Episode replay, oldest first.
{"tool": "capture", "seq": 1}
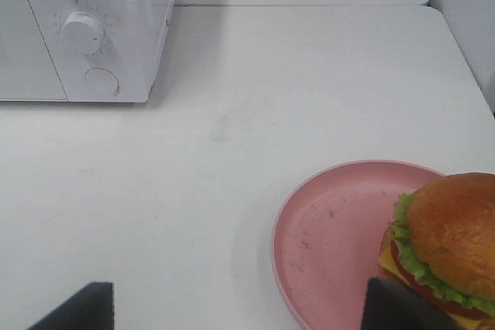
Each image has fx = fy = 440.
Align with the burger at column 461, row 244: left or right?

Right

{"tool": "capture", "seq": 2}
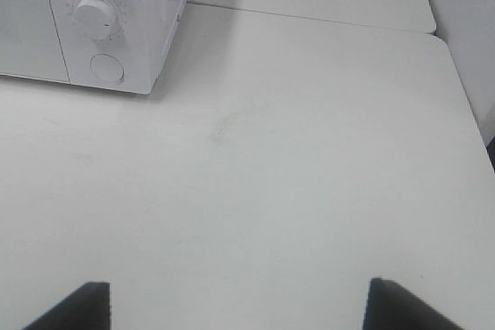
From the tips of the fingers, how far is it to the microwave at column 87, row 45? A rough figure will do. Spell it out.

Forty-three centimetres

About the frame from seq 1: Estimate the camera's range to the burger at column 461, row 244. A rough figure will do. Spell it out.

Thirty-one centimetres

